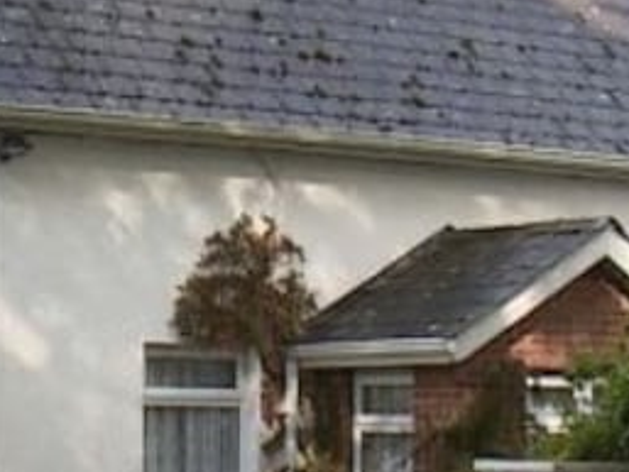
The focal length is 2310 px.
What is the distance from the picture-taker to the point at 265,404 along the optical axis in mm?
19767

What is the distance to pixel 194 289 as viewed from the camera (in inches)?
769

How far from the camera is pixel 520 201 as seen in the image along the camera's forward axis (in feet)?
71.0

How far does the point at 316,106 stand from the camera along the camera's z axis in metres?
20.3

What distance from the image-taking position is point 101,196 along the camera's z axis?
19.1m

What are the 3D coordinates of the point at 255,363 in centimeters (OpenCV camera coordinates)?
(-50, 109, 1986)

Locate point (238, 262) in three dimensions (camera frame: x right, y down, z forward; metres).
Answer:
(-0.65, 0.23, 19.80)

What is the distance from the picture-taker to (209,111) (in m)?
19.4

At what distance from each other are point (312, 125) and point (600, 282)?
2817 mm

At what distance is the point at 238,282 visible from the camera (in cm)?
1979

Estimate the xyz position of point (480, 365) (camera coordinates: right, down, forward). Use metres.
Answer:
(1.36, 1.06, 18.90)

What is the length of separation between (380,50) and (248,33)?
146cm

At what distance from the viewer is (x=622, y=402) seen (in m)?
12.7

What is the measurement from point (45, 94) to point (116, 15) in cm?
158

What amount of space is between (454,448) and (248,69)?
388 centimetres

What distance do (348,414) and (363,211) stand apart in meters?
1.92

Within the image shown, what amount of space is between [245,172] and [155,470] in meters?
2.69

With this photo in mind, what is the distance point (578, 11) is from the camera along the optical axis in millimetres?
23998
